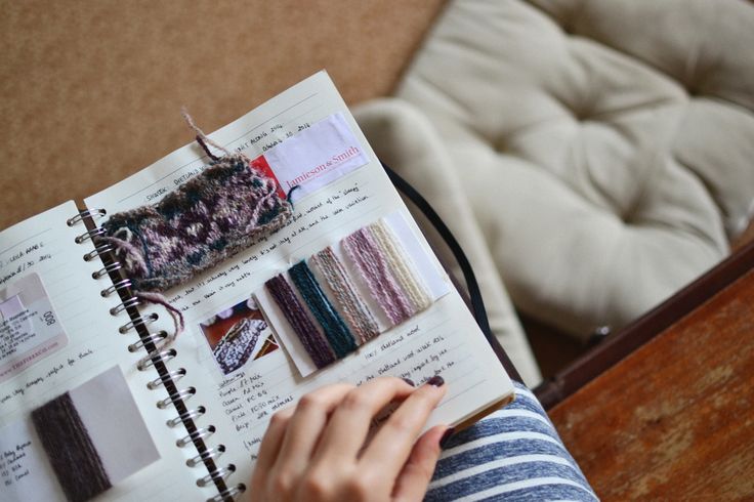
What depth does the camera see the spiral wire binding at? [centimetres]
48.9
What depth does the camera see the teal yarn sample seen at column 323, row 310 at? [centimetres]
48.5
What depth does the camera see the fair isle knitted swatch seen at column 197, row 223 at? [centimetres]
49.5
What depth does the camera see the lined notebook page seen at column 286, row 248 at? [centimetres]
49.8
